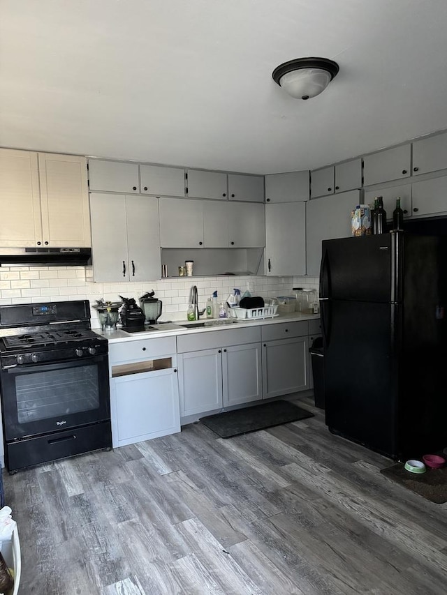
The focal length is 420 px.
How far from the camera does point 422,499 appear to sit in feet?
8.39

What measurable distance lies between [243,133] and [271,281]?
224 cm

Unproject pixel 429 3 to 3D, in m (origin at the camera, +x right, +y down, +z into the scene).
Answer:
(0.80, -1.15, 1.62)

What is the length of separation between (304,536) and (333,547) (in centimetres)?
16

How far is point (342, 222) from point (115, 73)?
8.84 ft

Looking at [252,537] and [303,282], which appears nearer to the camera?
[252,537]

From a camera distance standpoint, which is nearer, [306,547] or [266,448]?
[306,547]

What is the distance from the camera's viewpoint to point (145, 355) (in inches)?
139

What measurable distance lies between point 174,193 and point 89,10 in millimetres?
2447

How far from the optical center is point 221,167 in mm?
4129

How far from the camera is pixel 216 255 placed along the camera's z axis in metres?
4.70

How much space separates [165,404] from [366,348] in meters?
1.74

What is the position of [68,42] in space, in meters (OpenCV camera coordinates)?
(-0.69, -1.13, 1.83)

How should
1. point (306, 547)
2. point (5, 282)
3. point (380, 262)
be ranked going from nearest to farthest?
point (306, 547), point (380, 262), point (5, 282)

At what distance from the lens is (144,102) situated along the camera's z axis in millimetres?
2504

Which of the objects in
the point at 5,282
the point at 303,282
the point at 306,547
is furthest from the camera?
the point at 303,282

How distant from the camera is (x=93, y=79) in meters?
2.19

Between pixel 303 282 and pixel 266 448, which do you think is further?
pixel 303 282

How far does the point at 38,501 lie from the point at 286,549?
1582 millimetres

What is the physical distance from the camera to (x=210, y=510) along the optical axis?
2.51 m

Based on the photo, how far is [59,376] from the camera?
313 cm

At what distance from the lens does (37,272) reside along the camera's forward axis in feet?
12.0

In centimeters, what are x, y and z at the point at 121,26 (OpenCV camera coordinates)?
(-42, -112, 172)
